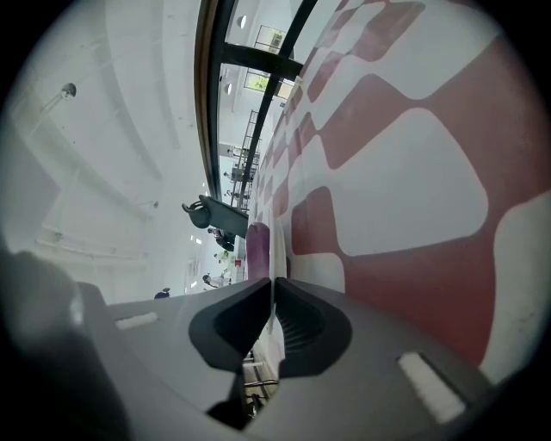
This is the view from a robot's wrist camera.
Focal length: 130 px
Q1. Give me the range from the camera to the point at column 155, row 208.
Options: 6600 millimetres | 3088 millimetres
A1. 3088 millimetres

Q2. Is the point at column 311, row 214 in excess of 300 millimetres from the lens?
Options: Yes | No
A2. No

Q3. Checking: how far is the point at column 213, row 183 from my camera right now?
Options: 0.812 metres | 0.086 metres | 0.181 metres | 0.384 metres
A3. 0.812 metres

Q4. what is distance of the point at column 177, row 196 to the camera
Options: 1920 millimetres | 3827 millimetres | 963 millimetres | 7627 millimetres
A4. 3827 millimetres

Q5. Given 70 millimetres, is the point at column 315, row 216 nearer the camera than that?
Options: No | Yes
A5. No

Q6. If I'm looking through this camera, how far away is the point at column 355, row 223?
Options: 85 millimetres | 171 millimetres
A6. 85 millimetres

